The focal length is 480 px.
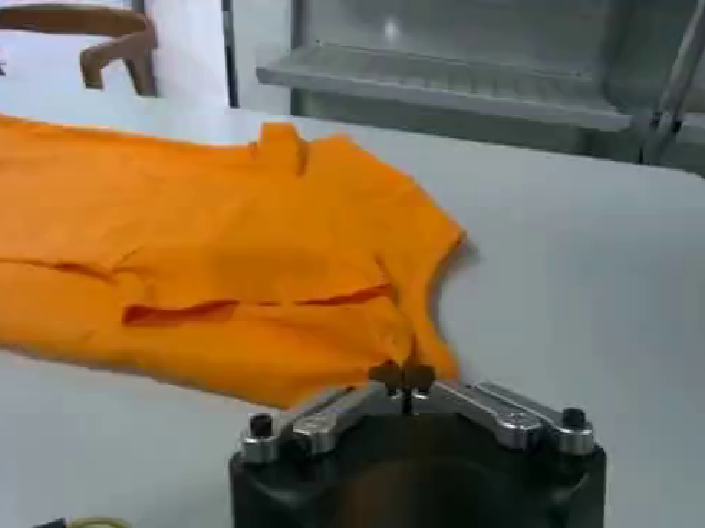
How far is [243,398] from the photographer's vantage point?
0.806 feet

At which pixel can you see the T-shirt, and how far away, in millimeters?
(185,244), 336 millimeters

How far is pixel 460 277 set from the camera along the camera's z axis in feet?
1.124

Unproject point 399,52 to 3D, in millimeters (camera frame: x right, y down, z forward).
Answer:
(145, -639, 1440)

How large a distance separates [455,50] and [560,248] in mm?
1189

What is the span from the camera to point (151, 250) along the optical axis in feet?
1.068

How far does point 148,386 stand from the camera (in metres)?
0.246

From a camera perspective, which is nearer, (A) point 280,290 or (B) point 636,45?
(A) point 280,290

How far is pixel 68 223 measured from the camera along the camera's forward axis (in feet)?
1.232

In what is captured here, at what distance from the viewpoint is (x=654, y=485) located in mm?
205

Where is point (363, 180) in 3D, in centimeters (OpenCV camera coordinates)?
(1.2, -8.1, 46.6)

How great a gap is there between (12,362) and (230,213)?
0.182 metres

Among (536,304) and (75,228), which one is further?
(75,228)

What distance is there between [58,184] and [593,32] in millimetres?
1376

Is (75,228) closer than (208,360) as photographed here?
No

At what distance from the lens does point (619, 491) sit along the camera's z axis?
7.96 inches

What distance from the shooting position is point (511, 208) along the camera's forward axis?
17.58 inches

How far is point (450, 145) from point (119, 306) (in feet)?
1.431
